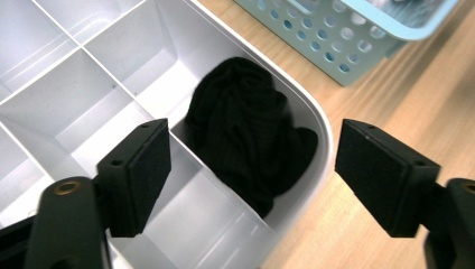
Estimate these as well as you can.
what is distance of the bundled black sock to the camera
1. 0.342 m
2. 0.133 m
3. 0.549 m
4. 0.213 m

2

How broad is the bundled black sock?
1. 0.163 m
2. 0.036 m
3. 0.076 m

3

